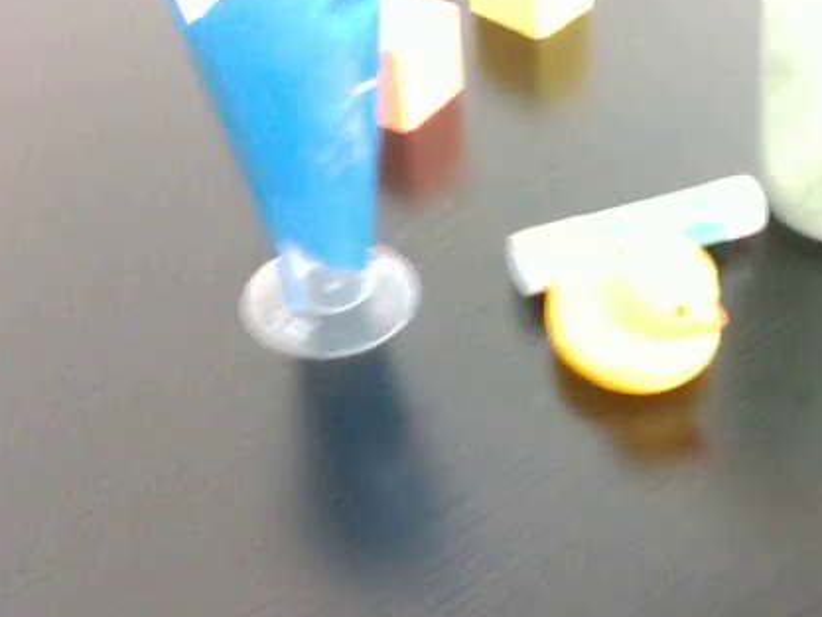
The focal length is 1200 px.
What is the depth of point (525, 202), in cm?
40.3
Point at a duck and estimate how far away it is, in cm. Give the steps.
Pixel: (635, 316)
Edge pixels: (625, 244), (646, 392)
Span in the image = √((646 - 625)² + (392 - 244)²) = 149 px
Actual span ≈ 4.2 cm
Distance from the camera = focal length · actual span / span in the image = 1200 · 4.2 / 149 = 33.8 cm
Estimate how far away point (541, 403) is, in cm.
33.5
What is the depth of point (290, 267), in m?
0.337
